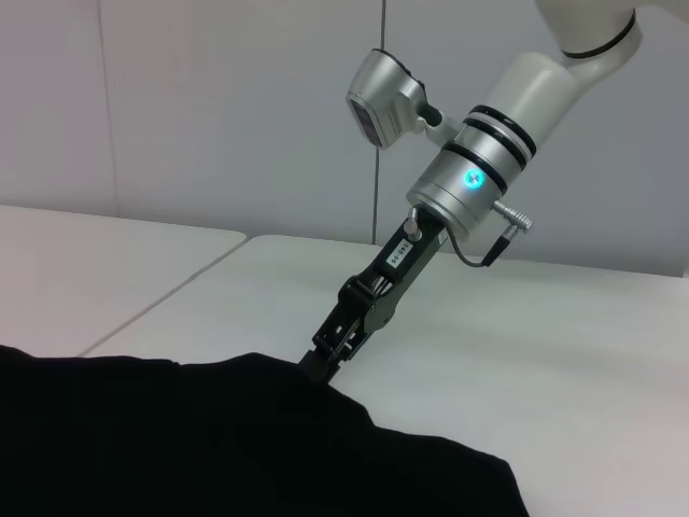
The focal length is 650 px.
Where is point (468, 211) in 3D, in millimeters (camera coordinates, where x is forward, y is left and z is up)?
(463, -93, 35)

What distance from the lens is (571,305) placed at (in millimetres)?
677

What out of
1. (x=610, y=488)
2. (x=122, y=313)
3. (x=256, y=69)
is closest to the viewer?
(x=610, y=488)

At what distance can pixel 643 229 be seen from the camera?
78.7cm

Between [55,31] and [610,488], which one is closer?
[610,488]

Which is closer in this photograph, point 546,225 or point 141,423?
point 141,423

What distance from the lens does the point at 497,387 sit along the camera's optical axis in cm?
51.9

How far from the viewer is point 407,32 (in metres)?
0.770

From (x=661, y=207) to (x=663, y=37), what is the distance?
191 millimetres

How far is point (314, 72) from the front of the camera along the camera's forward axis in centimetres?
81.2

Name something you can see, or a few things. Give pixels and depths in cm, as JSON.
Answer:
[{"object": "pale wall", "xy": [215, 107], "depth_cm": 85.7}, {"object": "shirt", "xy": [215, 443], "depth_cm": 42.9}]

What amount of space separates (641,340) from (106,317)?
495 mm

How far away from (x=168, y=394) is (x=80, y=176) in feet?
1.850

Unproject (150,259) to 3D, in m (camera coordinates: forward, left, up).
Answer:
(0.782, 0.222, 0.003)

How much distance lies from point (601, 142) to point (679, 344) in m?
0.268

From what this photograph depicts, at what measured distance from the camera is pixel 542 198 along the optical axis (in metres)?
0.802

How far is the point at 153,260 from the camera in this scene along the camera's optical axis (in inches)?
30.63

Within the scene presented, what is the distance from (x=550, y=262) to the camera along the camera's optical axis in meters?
0.829
